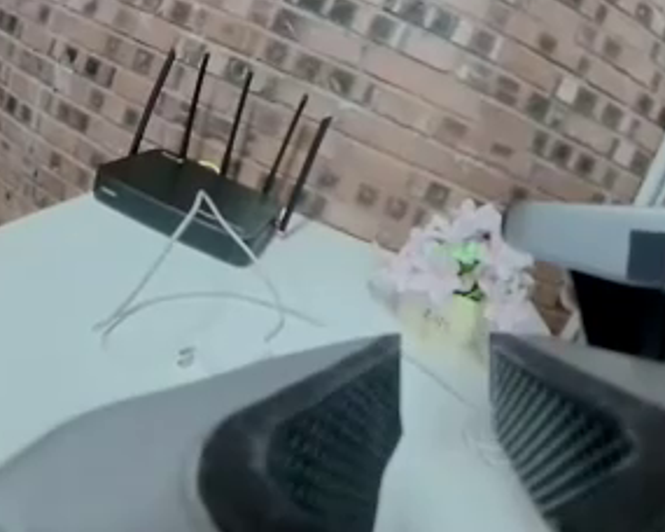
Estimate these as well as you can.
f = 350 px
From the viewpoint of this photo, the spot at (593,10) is 423 mm away.
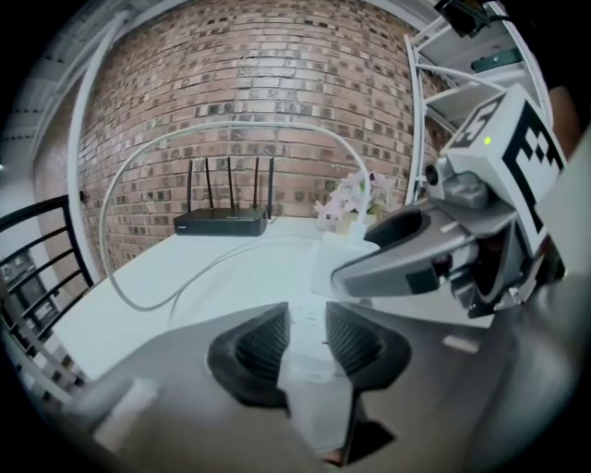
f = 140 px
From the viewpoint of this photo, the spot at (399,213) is 119 mm away.
